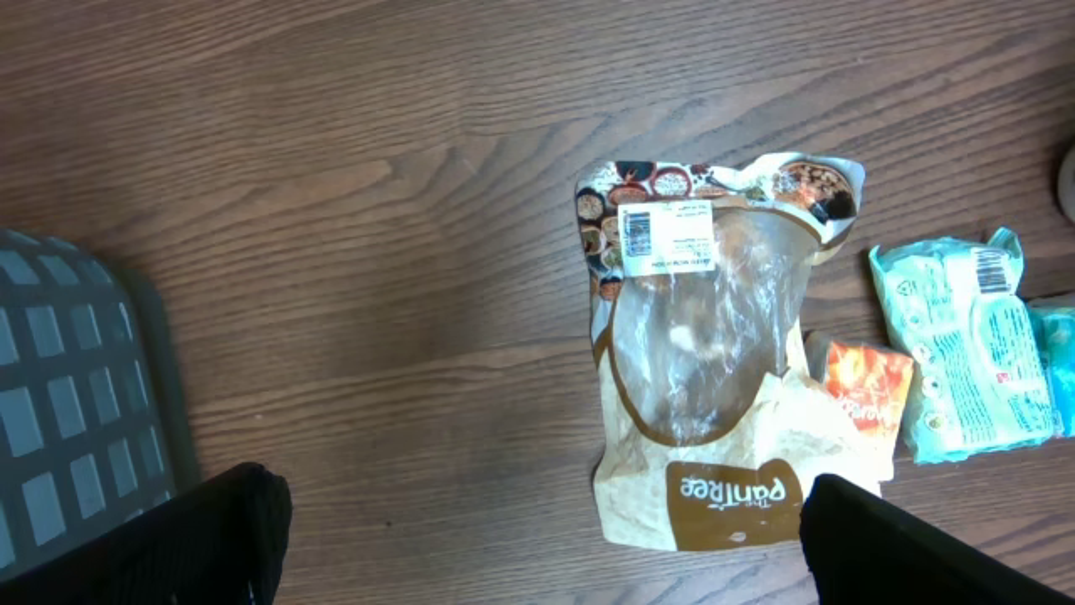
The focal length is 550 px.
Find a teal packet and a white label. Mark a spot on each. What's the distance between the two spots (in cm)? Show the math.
Teal packet: pixel (980, 410), depth ≈ 29.0 cm
White label: pixel (665, 227), depth ≈ 28.6 cm
Difference across the image ≈ 19.6 cm
Depth difference = 29.0 - 28.6 = 0.4 cm
Straight-line distance = √(difference across the image² + depth difference²) = √(19.6² + 0.4²) = 19.6 cm
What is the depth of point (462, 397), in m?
0.330
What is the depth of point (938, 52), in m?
0.307
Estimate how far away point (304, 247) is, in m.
0.326
